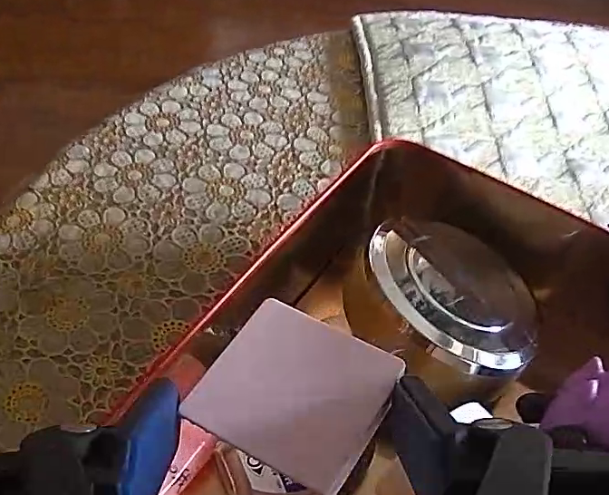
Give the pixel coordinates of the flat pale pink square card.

(x=294, y=408)

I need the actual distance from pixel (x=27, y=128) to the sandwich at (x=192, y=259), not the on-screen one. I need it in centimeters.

Not in this picture

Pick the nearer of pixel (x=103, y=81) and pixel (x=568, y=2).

Pixel (x=103, y=81)

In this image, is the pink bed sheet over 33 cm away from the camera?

Not in view

